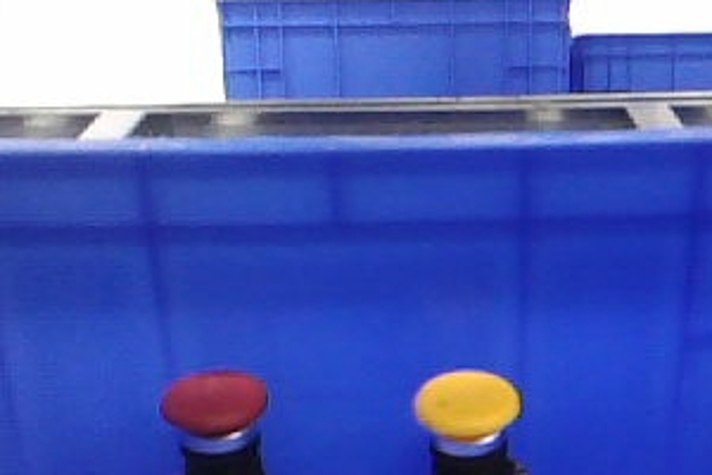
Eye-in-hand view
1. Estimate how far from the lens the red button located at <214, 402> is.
407 mm.
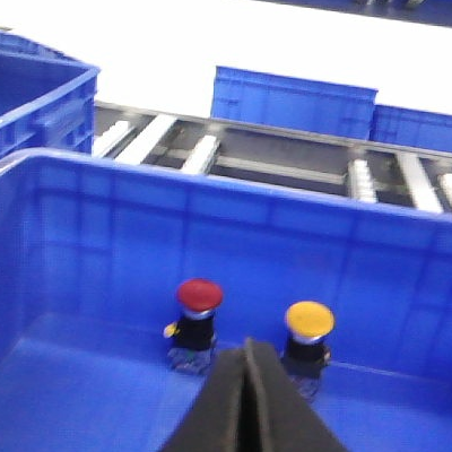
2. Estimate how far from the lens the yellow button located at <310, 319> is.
424 mm.
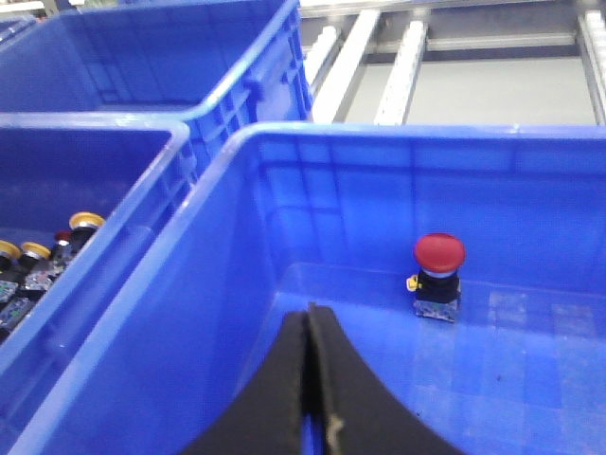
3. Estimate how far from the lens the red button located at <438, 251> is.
346 mm.
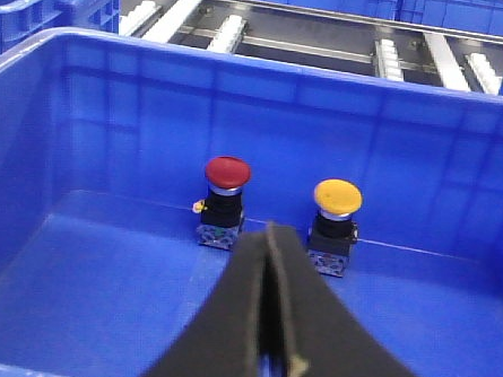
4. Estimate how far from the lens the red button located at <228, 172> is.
437 mm.
